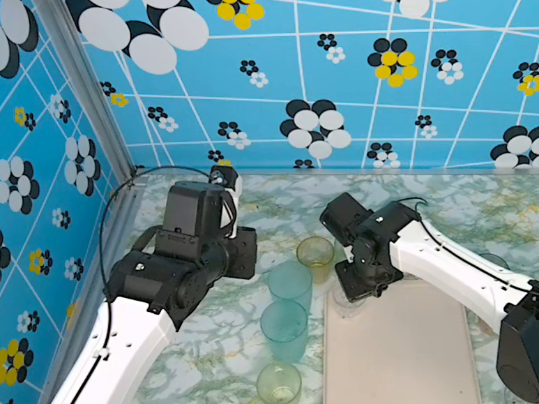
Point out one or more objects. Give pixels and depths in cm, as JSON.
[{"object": "pale green plastic cup", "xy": [277, 384], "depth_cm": 89.7}]
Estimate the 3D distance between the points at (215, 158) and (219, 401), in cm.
59.1
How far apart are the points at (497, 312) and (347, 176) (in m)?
0.699
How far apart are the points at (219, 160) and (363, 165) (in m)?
0.352
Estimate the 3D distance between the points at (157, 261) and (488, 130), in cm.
88.0
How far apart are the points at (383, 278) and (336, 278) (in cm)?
25.0
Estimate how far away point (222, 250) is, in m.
0.643
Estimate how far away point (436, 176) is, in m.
1.221
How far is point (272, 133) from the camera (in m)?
1.196
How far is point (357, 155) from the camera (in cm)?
124.4
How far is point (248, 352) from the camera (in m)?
0.944
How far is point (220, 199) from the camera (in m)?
0.590
